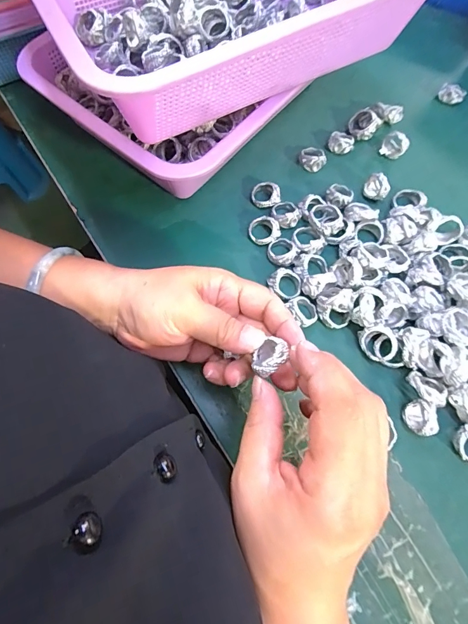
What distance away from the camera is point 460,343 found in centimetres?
29.2

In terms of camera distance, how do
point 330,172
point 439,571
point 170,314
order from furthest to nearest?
point 330,172, point 439,571, point 170,314

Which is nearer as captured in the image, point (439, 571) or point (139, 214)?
point (439, 571)

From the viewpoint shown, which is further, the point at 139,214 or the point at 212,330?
the point at 139,214

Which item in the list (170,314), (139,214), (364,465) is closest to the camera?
(364,465)

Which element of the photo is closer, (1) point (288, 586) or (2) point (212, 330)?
(1) point (288, 586)

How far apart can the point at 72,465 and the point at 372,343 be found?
24.7 cm

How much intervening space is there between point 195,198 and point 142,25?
15.1cm

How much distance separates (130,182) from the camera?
338 millimetres

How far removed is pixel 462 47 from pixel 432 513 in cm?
51.3

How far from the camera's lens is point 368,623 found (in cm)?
26.7

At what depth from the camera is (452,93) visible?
403 millimetres

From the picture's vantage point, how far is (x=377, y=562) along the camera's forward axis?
275 mm

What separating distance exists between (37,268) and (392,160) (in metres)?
0.358

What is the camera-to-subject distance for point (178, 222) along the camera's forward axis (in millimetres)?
335

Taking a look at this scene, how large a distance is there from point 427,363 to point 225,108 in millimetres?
248

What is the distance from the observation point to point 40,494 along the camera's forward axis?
0.421ft

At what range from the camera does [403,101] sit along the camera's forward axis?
414mm

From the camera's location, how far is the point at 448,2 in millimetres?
451

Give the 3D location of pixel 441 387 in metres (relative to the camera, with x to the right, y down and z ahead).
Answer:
(0.147, 0.050, 0.295)

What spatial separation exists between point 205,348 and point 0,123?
1071mm

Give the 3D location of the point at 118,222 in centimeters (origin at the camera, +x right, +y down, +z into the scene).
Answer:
(-11.2, -8.8, 32.8)

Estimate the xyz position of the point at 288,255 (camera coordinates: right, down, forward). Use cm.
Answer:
(4.5, -5.3, 32.0)
